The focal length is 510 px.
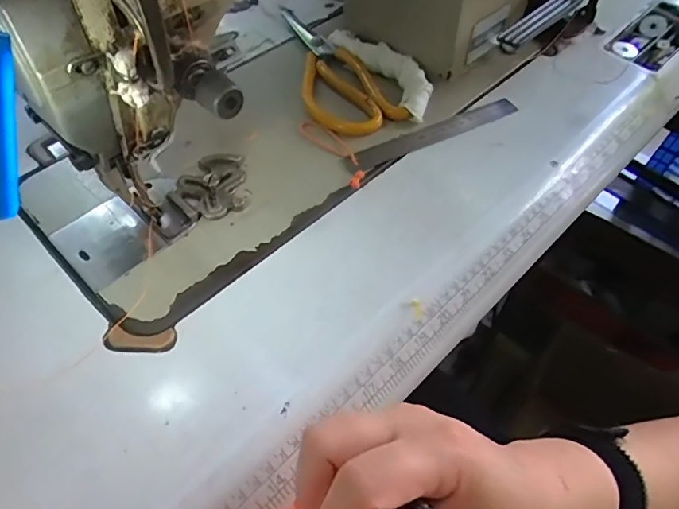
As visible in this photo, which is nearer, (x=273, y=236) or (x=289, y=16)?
(x=273, y=236)

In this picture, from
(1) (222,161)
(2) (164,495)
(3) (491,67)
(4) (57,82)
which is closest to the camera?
(4) (57,82)

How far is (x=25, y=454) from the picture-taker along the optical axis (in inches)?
10.55

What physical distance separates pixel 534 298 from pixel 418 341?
79.0 centimetres

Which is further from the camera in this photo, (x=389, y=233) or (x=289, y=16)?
(x=289, y=16)

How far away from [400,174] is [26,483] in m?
0.31

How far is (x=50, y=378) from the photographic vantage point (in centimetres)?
29.3

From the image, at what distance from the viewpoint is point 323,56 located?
0.48 metres

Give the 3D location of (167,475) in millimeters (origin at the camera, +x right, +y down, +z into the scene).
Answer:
(-90, 115, 266)

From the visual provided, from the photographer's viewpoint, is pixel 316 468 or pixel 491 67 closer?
pixel 316 468

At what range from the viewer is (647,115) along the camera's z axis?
1.561ft

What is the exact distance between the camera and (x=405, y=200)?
38.6 cm

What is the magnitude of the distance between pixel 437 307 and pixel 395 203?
3.37 inches

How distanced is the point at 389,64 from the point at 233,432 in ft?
1.13

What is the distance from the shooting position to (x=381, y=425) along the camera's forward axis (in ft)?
0.68

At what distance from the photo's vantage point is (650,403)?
0.94 meters

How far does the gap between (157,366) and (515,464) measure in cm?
20.2

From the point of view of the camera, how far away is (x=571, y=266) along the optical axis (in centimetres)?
107.9

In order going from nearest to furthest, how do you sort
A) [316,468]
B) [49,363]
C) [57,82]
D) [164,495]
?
1. [316,468]
2. [57,82]
3. [164,495]
4. [49,363]

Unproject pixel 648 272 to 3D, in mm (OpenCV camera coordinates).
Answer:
(681, 39, 1124)

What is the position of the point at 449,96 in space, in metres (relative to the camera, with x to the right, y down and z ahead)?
(0.103, -0.148, 0.477)

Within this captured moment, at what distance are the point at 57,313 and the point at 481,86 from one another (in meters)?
0.41

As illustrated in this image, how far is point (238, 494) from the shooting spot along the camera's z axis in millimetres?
271
